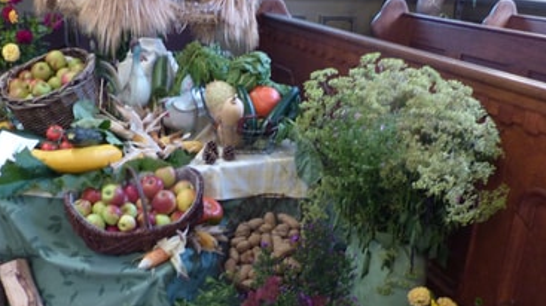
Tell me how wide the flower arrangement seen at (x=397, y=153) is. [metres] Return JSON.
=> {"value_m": 0.57}
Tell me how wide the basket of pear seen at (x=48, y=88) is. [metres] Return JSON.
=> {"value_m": 0.35}
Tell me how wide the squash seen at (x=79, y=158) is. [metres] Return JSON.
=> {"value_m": 0.08}
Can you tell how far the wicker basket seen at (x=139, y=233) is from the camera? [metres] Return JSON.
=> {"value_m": 1.90}
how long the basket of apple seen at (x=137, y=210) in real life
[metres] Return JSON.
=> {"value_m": 0.41}
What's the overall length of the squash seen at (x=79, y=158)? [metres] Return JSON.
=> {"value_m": 0.29}
